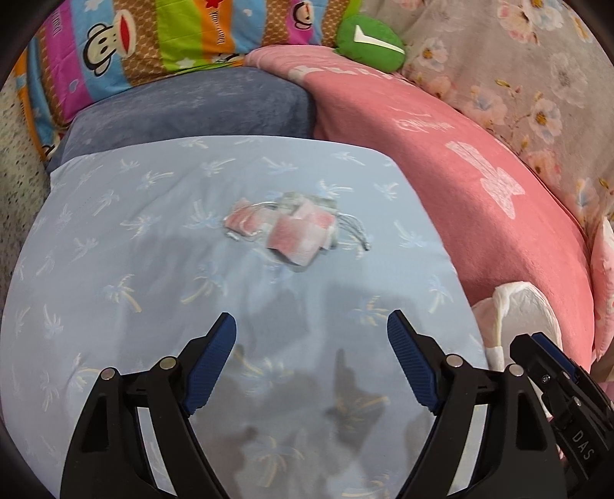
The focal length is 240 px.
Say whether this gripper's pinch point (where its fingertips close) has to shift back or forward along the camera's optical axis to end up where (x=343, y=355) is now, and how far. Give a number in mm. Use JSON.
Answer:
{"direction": "forward", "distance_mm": 61}

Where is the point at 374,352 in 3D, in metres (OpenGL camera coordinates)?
(0.057, -0.093, -0.197)

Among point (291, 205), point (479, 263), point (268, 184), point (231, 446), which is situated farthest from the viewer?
point (479, 263)

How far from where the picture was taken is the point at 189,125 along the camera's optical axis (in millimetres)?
429

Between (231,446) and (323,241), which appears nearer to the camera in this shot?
(231,446)

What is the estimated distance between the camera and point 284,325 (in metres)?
0.197

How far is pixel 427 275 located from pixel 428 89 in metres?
1.072

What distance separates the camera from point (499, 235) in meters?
0.328

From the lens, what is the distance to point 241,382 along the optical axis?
0.161 meters

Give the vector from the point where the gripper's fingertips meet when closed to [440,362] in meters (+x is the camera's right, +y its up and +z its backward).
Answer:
(0.049, -0.007, 0.058)

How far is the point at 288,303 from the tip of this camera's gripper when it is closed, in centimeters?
8.3

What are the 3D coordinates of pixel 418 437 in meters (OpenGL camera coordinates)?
(0.099, -0.174, -0.151)

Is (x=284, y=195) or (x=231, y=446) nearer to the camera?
(x=231, y=446)

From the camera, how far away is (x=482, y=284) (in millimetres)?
381

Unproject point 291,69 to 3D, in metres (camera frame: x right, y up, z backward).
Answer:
(-0.065, 0.572, -0.580)

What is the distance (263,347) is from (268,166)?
0.240m

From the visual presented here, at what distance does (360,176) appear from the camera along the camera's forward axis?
34.4 centimetres

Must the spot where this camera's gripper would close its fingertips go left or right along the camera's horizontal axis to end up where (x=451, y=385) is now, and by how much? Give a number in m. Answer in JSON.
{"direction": "right", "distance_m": 0.047}

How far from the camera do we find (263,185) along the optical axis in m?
0.288

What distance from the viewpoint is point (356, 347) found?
197mm

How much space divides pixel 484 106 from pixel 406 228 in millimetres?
903

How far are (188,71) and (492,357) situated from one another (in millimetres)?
1082

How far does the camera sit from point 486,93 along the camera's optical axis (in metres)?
0.608

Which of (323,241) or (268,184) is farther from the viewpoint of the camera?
(268,184)

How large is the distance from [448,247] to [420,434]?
366 mm

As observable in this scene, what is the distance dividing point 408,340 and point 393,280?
0.166 m

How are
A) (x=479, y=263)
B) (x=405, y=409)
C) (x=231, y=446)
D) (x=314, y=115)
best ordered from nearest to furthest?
(x=231, y=446), (x=405, y=409), (x=479, y=263), (x=314, y=115)
